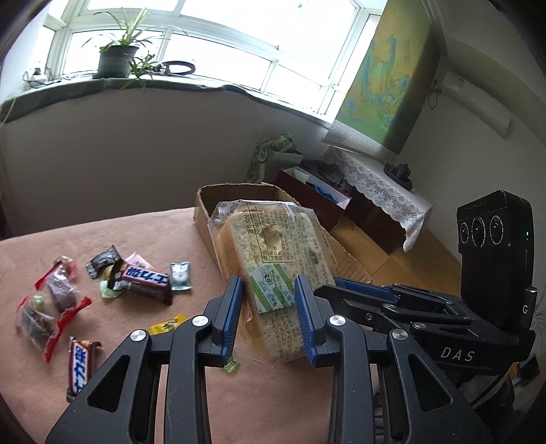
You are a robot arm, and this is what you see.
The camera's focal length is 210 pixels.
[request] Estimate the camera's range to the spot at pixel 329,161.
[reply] about 121.4 cm
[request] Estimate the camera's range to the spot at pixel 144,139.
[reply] about 57.2 cm
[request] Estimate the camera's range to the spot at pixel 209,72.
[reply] about 113.3 cm
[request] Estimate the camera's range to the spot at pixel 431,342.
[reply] about 6.3 cm
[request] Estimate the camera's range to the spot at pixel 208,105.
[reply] about 63.3 cm
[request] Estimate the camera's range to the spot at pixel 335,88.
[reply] about 174.3 cm
